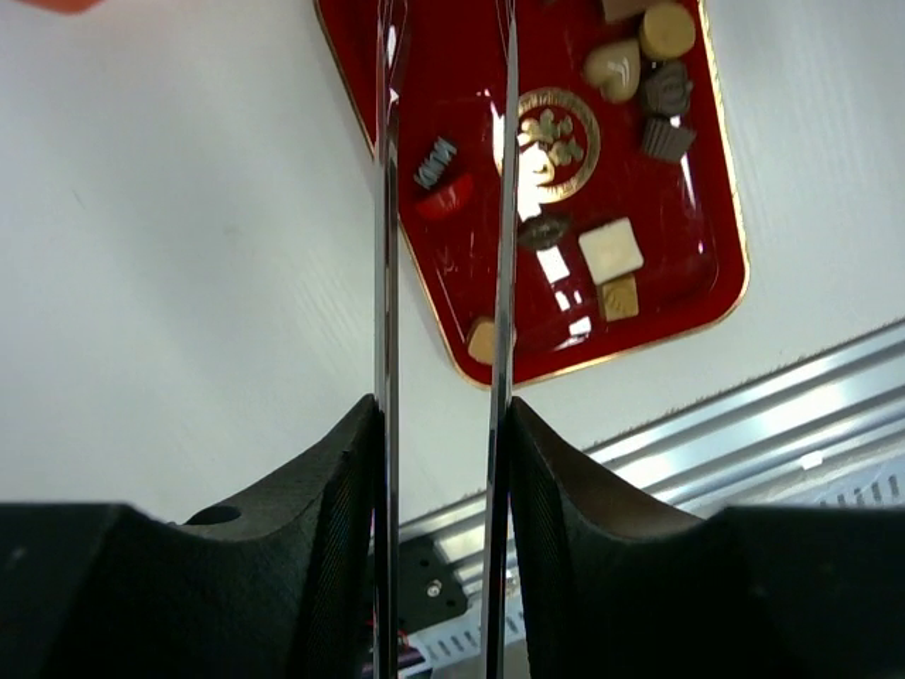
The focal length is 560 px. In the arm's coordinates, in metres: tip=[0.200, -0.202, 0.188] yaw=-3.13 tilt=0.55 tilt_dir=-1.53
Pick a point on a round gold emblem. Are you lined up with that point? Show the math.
Round gold emblem: pixel (549, 142)
Going straight down, the gripper lands at: (448, 276)
Error right in the image ≈ 0.052 m
Error up in the image ≈ 0.071 m
Image right, in the arm's axes = (cos(yaw), sin(yaw)) = (cos(-3.13), sin(-3.13)) = (-1.000, -0.012)
Image up, in the arm's axes = (-sin(yaw), cos(yaw)) = (0.012, -1.000)
Move = error right × image right + error up × image up = 0.052 × (-1.000, -0.012) + 0.071 × (0.012, -1.000) = (-0.051, -0.072) m
Target = tip + move = (0.200, -0.202) + (-0.051, -0.072) = (0.149, -0.274) m
Distance to move = √((-0.051)² + (-0.072)²) = 0.088 m
Lined up (within 0.02 m)? 0.088 ≥ 0.02, so no
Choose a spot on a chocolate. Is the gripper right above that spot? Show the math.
Chocolate: pixel (611, 252)
Going straight down, the gripper lands at: (448, 276)
Error right in the image ≈ 0.085 m
Error up in the image ≈ 0.017 m
Image right, in the arm's axes = (cos(yaw), sin(yaw)) = (cos(-3.13), sin(-3.13)) = (-1.000, -0.012)
Image up, in the arm's axes = (-sin(yaw), cos(yaw)) = (0.012, -1.000)
Move = error right × image right + error up × image up = 0.085 × (-1.000, -0.012) + 0.017 × (0.012, -1.000) = (-0.085, -0.018) m
Target = tip + move = (0.200, -0.202) + (-0.085, -0.018) = (0.115, -0.220) m
Distance to move = √((-0.085)² + (-0.018)²) = 0.087 m
Lined up (within 0.02 m)? 0.087 ≥ 0.02, so no
